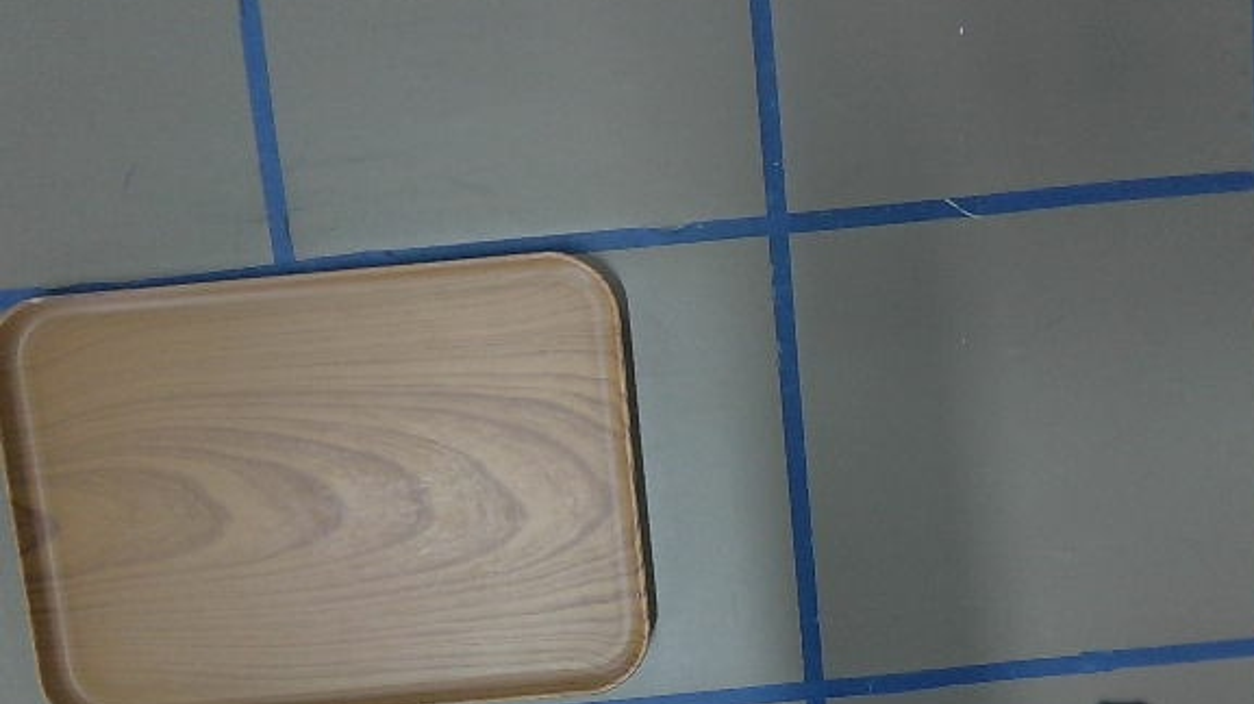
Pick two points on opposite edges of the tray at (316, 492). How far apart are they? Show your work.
Physical size ≈ 31.2 cm
Opposite edges: (16, 520), (633, 468)
Size in pixels = √((633 − 16)² + (520 − 468)²) = 619 px
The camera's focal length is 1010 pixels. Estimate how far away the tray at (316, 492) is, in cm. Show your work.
Depth = focal length × physical size ÷ size in pixels = 1010 × 31.2 ÷ 619 = 50.9 cm
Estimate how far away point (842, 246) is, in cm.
49.8
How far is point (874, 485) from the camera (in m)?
0.512
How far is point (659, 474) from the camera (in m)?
0.511
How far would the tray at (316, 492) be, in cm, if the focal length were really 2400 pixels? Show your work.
Depth = focal length × physical size ÷ size in pixels = 2400 × 31.2 ÷ 619 = 121.0 cm
